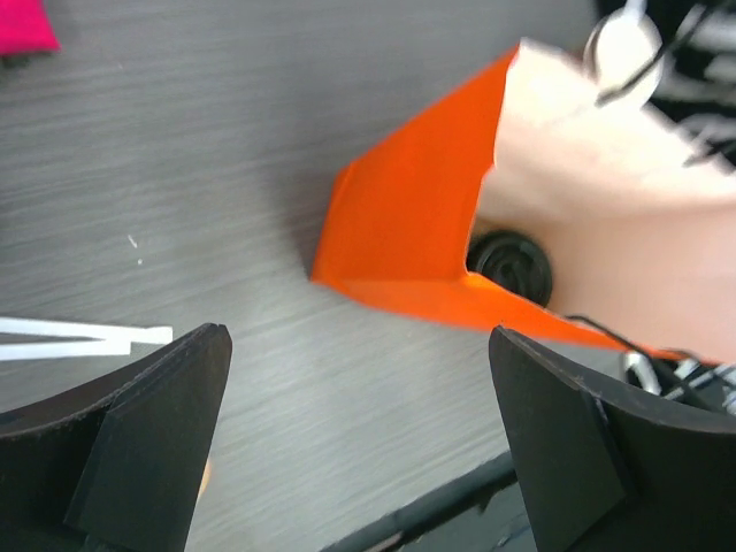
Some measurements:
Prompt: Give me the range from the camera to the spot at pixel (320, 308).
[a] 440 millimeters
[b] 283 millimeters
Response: [a] 440 millimeters

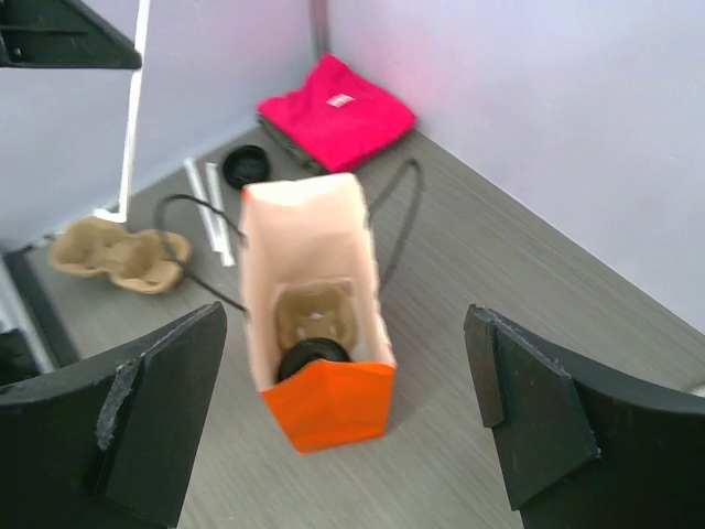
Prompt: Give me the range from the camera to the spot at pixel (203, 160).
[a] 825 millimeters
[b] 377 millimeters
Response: [a] 825 millimeters

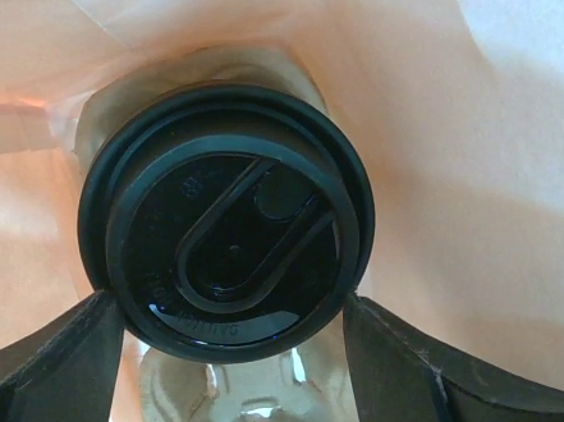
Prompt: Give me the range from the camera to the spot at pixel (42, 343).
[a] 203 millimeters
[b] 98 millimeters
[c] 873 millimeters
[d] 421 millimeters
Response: [b] 98 millimeters

